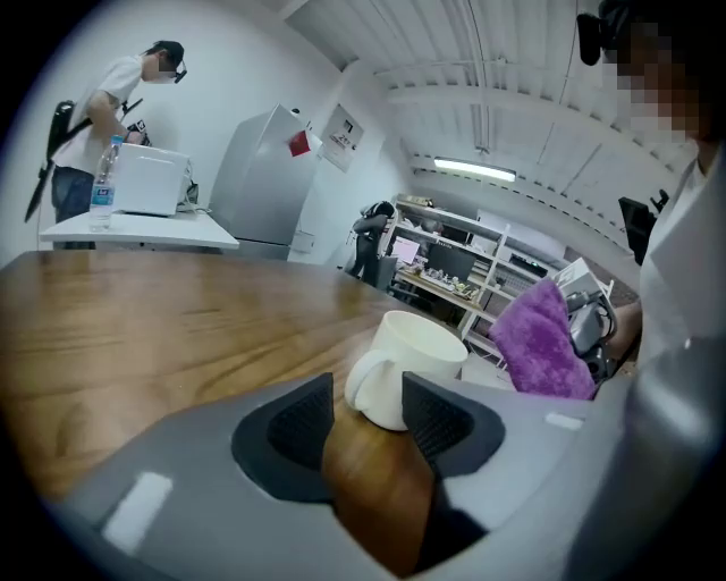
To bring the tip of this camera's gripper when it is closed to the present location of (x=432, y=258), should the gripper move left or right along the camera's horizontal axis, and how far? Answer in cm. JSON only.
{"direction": "right", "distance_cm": 103.7}

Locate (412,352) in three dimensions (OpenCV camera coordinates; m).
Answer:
(0.034, 0.046, 0.120)

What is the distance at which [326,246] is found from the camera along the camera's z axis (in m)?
2.212

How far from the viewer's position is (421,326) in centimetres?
18.0

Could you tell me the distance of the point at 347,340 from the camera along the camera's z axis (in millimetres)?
278

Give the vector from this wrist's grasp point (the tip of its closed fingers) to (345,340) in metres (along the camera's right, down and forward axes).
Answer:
(-0.042, 0.031, 0.165)

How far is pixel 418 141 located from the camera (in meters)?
2.589

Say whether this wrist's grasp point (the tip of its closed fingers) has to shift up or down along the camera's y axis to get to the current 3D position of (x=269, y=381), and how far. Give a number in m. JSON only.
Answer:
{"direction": "down", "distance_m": 0.041}

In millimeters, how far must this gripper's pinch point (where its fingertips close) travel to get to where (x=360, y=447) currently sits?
88

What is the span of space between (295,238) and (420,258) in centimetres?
203.9

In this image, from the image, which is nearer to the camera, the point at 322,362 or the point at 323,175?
the point at 322,362

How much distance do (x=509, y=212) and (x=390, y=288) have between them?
141.40 inches

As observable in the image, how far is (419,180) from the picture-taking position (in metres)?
3.688

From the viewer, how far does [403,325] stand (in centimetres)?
17.9

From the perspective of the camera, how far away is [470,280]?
258.1cm

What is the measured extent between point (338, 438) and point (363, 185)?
2728 millimetres

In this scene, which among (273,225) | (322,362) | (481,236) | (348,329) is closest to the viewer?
(322,362)

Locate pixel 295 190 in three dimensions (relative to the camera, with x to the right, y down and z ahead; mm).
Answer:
(-541, -768, 1152)

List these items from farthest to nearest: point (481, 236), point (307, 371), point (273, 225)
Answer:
1. point (481, 236)
2. point (273, 225)
3. point (307, 371)

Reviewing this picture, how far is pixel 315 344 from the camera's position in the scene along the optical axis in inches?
9.40

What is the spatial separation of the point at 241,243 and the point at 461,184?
426.9cm

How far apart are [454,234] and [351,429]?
394.3 cm

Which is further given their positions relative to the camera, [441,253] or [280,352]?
[441,253]

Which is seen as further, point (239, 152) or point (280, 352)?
point (239, 152)

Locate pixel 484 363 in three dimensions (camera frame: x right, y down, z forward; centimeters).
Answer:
(196.0, 122.0, 236.3)

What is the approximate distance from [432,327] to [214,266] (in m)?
0.462

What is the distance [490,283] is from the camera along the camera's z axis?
2.524m
